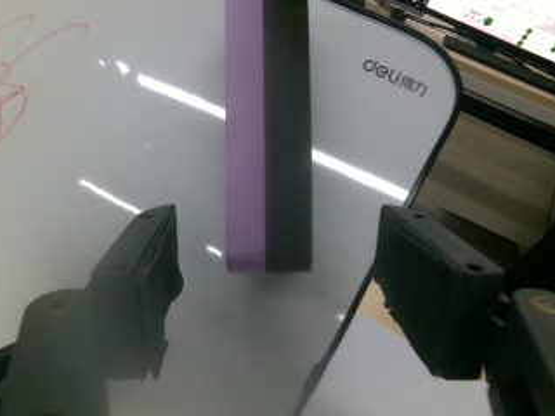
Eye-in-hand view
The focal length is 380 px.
1. Point to an eraser.
(x=267, y=130)
2. Where in the image can you see the screen?
(x=536, y=26)
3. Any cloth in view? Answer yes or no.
No
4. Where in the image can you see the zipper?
Not in the image
